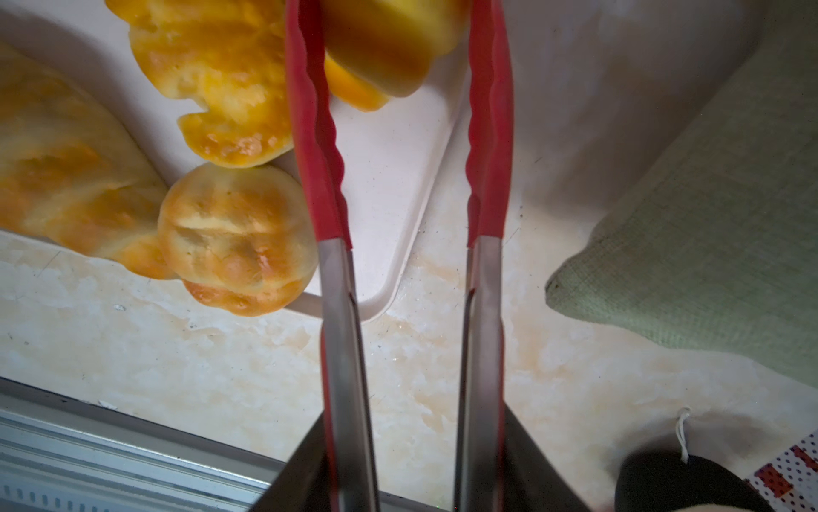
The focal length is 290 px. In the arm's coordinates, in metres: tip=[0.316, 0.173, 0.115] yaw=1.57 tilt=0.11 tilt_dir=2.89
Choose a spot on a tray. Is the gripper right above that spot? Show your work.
Tray: at (393, 141)
Spot straight below the gripper: (409, 272)
Error right in the image ≈ -0.009 m
Error up in the image ≈ 0.079 m
Image right, in the arm's axes = (cos(yaw), sin(yaw)) = (cos(1.57), sin(1.57)) = (0.001, 1.000)
Image up, in the arm's axes = (-sin(yaw), cos(yaw)) = (-1.000, 0.001)
Move = error right × image right + error up × image up = -0.009 × (0.001, 1.000) + 0.079 × (-1.000, 0.001) = (-0.079, -0.009) m
Goal = tip + move = (0.316, 0.173) + (-0.079, -0.009) = (0.237, 0.164) m
Length of the move = √((-0.079)² + (-0.009)²) = 0.080 m
Lined up (within 0.02 m)? 0.080 ≥ 0.02, so no
